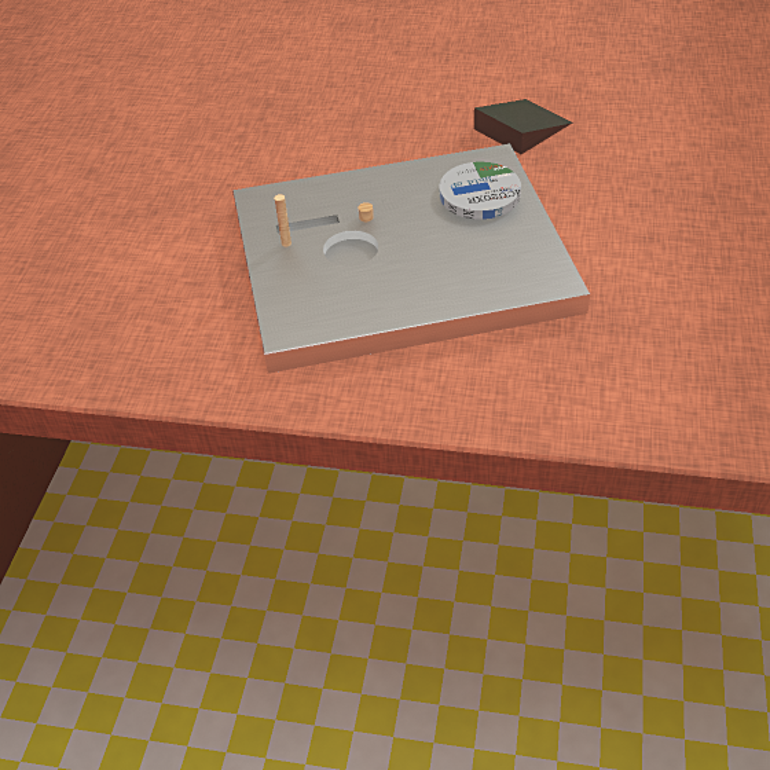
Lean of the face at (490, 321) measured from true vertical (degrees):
0
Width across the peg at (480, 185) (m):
0.05
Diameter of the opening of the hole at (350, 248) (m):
0.03
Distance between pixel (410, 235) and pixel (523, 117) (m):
0.16
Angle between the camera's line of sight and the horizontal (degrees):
47
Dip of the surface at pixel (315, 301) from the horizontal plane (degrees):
0
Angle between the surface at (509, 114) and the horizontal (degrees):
18
